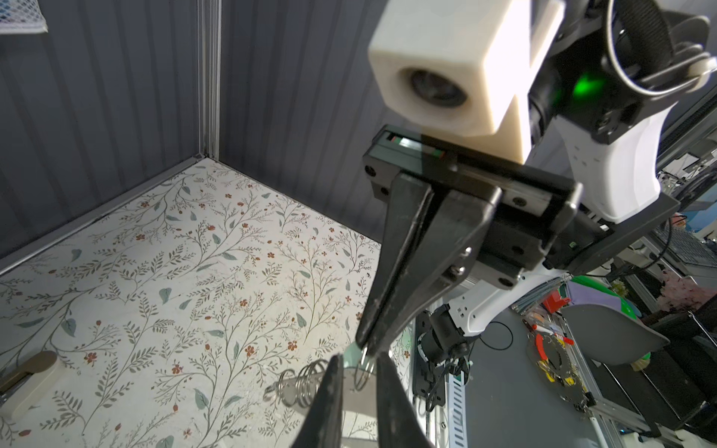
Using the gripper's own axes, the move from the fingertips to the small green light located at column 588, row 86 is 150 millimetres to the right, 90 millimetres up and 118 millimetres forward.
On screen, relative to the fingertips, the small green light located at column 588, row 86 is higher.
